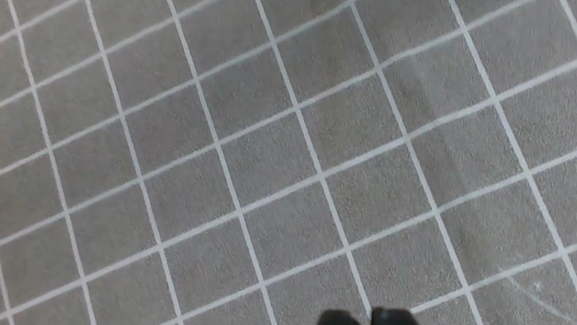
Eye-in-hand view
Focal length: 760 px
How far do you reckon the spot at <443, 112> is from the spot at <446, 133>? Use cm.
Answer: roughly 1.0 cm
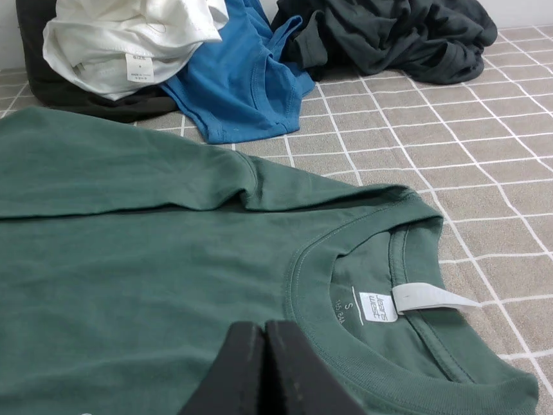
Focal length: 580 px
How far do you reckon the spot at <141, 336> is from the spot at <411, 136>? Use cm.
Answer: roughly 30.9 cm
